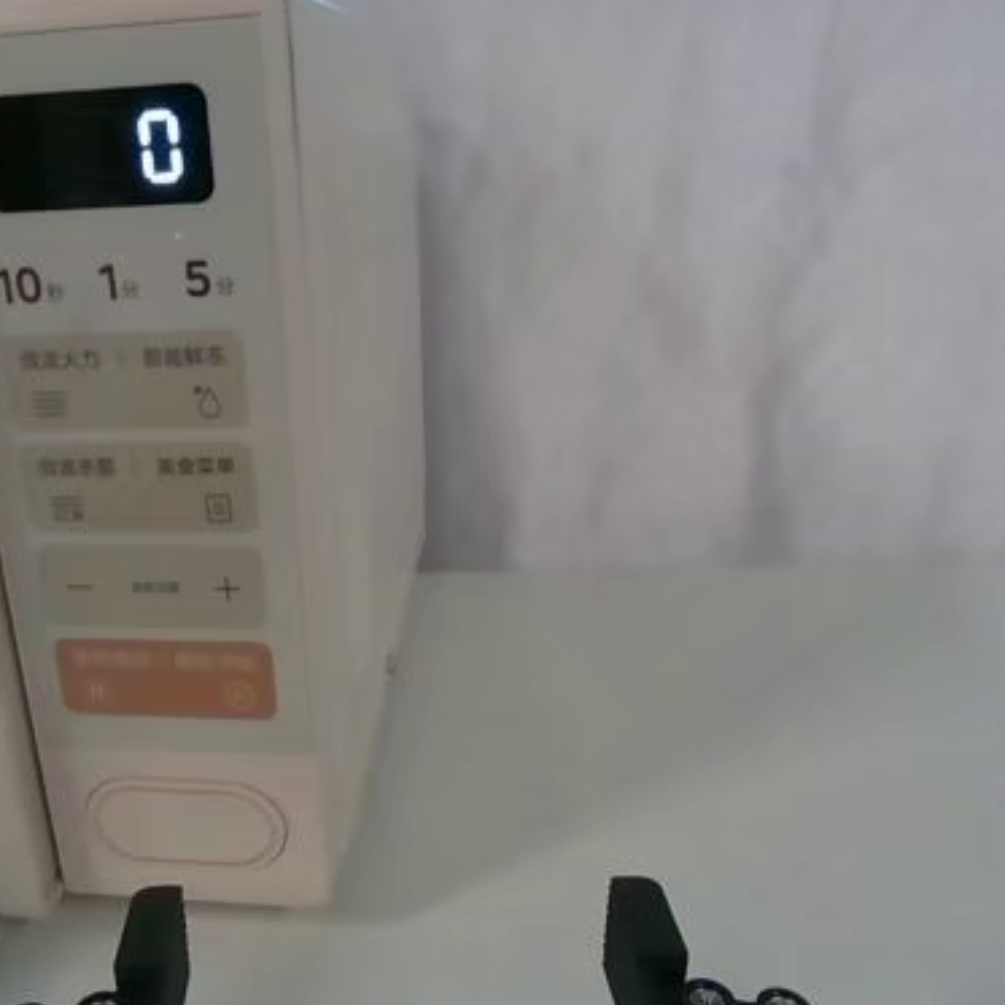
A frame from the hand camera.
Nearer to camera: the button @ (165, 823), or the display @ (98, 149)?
display

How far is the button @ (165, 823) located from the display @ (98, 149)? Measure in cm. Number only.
17.4

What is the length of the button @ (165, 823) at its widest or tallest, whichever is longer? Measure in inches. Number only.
2.1

